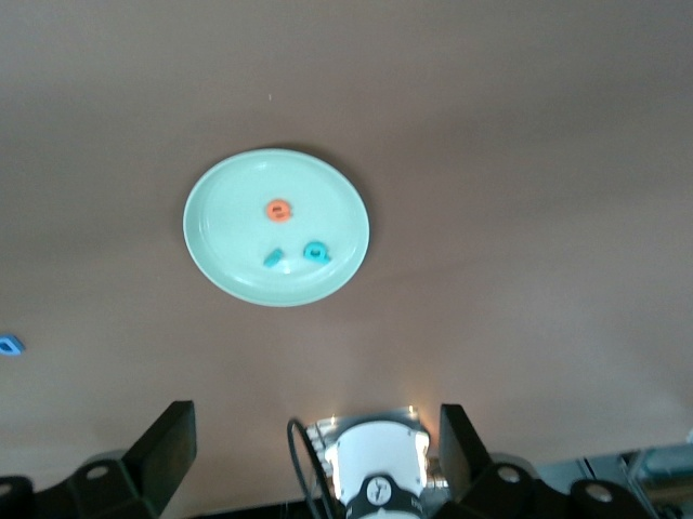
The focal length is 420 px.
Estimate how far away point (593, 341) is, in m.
0.614
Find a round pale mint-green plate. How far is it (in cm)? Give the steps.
Location: (232, 237)
Opposite edges: (184, 227), (368, 227)
Apparent size = 368 - 184 = 184 px
Physical size ≈ 19.6 cm
Distance = focal length * physical size / apparent size = 420 * 19.6 / 184 = 44.7 cm
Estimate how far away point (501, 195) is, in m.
0.461
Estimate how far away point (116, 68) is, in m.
0.368
